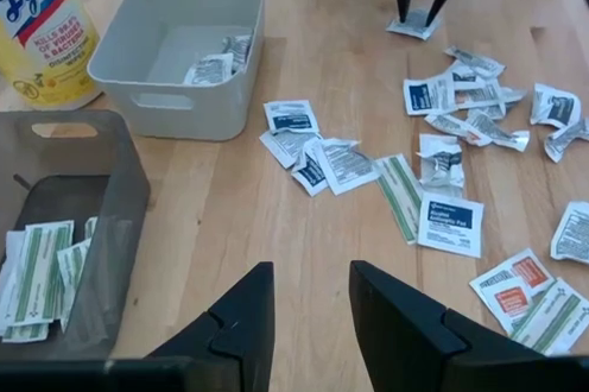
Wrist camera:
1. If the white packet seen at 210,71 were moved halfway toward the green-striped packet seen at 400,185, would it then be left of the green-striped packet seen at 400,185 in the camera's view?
yes
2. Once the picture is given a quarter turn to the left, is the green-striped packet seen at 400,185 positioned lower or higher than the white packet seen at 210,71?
higher
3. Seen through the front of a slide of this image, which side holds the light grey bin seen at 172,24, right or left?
left
